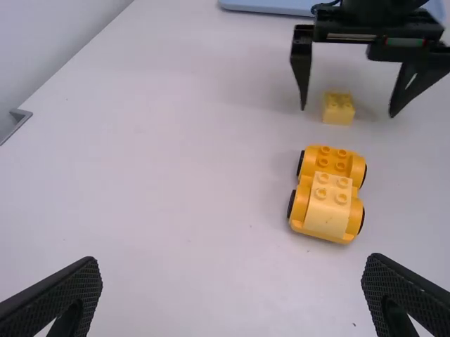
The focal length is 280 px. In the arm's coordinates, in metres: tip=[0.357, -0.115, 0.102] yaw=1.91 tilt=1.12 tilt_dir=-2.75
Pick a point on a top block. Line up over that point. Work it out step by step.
Top block: at (328, 211)
Spot straight below the gripper: (252, 330)
Gap right in the picture ≈ 0.065 m
Gap up in the picture ≈ 0.077 m
Picture right, in the arm's axes = (cos(yaw), sin(yaw)) = (cos(1.91), sin(1.91)) = (-0.333, 0.943)
Picture up, in the arm's axes = (-sin(yaw), cos(yaw)) = (-0.943, -0.333)
Move = gap right × picture right + gap up × picture up = 0.065 × (-0.333, 0.943) + 0.077 × (-0.943, -0.333) = (-0.094, 0.036) m
New position = tip + move = (0.357, -0.115) + (-0.094, 0.036) = (0.263, -0.079) m
Length of the move = √((-0.094)² + 0.036²) = 0.101 m
Already lined up (within 0.02 m)? 0.101 ≥ 0.02, so no
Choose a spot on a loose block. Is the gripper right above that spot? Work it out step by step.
Loose block: at (337, 109)
Spot straight below the gripper: (252, 330)
Gap right in the picture ≈ 0.108 m
Gap up in the picture ≈ 0.213 m
Picture right, in the arm's axes = (cos(yaw), sin(yaw)) = (cos(1.91), sin(1.91)) = (-0.333, 0.943)
Picture up, in the arm's axes = (-sin(yaw), cos(yaw)) = (-0.943, -0.333)
Move = gap right × picture right + gap up × picture up = 0.108 × (-0.333, 0.943) + 0.213 × (-0.943, -0.333) = (-0.237, 0.031) m
New position = tip + move = (0.357, -0.115) + (-0.237, 0.031) = (0.120, -0.084) m
Length of the move = √((-0.237)² + 0.031²) = 0.239 m
Lined up (within 0.02 m)? 0.239 ≥ 0.02, so no
